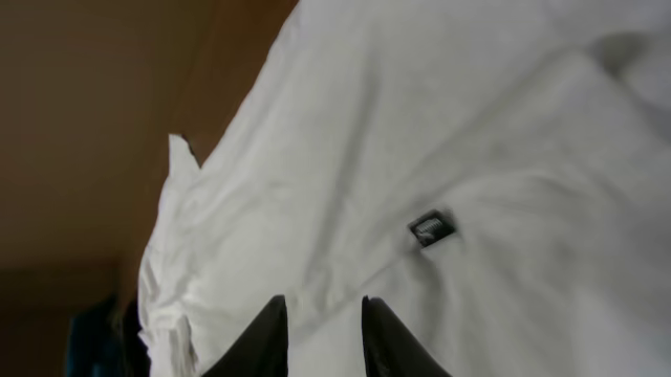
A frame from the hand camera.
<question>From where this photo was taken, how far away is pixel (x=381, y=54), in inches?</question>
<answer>7.2</answer>
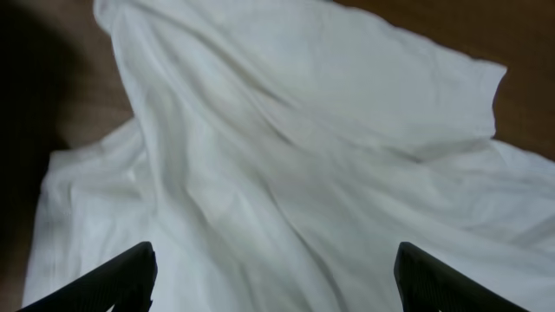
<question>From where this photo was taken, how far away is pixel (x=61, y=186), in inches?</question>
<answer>7.1</answer>
